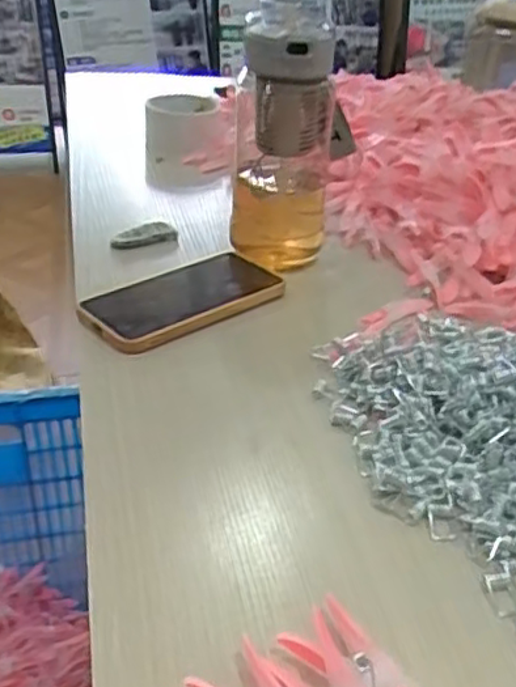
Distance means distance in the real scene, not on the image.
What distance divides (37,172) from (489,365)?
8.203 feet

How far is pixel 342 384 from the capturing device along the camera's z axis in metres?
0.510

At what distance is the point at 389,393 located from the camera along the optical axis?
1.575 feet

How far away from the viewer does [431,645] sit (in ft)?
1.146

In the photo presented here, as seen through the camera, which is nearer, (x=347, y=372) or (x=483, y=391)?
(x=483, y=391)

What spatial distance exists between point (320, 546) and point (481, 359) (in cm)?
17.3

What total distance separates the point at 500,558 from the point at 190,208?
1.879 feet

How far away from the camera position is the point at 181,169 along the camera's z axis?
85.3 cm

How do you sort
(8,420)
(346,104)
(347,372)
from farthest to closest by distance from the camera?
(8,420), (346,104), (347,372)

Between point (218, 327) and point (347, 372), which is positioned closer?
point (347, 372)

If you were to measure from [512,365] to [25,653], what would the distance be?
2.519 ft

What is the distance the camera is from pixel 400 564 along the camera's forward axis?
0.386m

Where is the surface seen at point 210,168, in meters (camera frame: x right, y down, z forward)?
(-0.053, -0.195, 0.851)

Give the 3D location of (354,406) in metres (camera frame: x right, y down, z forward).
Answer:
(0.063, 0.041, 0.487)

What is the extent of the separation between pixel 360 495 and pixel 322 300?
23.5 centimetres

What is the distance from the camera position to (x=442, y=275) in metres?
0.645

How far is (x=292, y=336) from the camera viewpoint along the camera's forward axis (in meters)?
0.571

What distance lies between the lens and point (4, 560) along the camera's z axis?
1171 millimetres

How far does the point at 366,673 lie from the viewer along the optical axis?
315mm

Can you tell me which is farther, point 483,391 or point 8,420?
point 8,420

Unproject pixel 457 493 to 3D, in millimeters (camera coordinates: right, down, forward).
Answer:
(112, 84, 413)

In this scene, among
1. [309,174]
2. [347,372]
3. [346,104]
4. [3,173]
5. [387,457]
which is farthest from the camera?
[3,173]

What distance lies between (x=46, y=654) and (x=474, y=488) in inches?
28.87
